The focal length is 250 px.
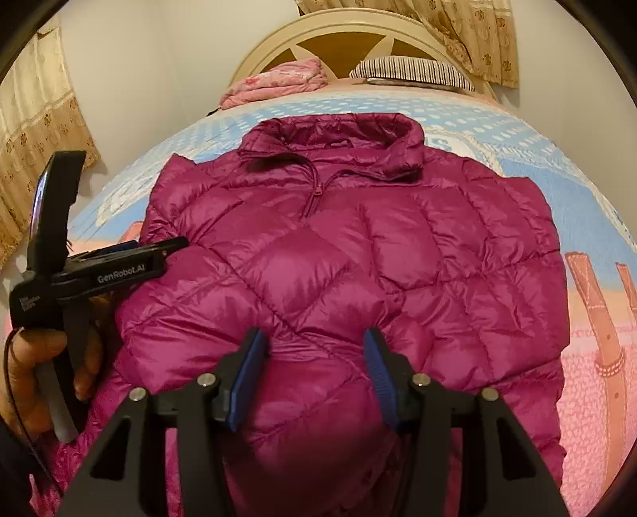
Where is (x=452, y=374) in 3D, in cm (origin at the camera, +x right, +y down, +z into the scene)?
(6.9, 5.0, 9.8)

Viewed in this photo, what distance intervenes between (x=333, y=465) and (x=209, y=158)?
0.516 meters

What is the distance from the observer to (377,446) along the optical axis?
8.8cm

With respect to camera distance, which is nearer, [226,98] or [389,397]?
[389,397]

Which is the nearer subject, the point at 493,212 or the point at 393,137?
the point at 493,212

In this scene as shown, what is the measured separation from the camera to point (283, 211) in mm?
217

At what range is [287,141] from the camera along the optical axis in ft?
1.064

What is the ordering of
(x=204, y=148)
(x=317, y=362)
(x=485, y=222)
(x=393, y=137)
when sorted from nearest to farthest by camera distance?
(x=317, y=362), (x=485, y=222), (x=393, y=137), (x=204, y=148)

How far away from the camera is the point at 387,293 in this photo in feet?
0.448

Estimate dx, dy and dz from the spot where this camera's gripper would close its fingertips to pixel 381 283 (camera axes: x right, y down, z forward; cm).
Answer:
(4.1, -3.0, 1.3)

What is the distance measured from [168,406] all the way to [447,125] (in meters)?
0.609

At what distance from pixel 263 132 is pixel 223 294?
25.5 centimetres

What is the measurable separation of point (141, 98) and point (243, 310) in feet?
7.046

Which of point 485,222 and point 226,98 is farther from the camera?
point 226,98

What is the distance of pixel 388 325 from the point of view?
0.125 m

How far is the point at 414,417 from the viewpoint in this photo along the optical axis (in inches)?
2.42

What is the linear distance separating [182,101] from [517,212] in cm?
241.5

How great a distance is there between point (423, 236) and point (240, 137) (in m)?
0.514

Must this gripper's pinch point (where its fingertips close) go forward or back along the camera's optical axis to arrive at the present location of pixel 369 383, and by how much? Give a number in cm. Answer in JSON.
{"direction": "back", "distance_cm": 2.2}

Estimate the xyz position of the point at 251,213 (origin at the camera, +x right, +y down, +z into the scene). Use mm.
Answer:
(-45, -45, 178)

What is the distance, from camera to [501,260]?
0.422 ft

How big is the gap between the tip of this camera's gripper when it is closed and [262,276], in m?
0.044

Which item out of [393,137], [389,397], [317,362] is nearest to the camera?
[389,397]

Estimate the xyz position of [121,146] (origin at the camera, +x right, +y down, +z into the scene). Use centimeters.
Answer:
(-137.9, -91.6, 119.0)

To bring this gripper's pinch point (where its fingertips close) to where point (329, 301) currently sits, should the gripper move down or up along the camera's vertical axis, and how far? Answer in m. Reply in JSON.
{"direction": "up", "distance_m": 0.021}

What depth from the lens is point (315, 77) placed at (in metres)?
1.016

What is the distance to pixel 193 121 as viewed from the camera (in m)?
1.690
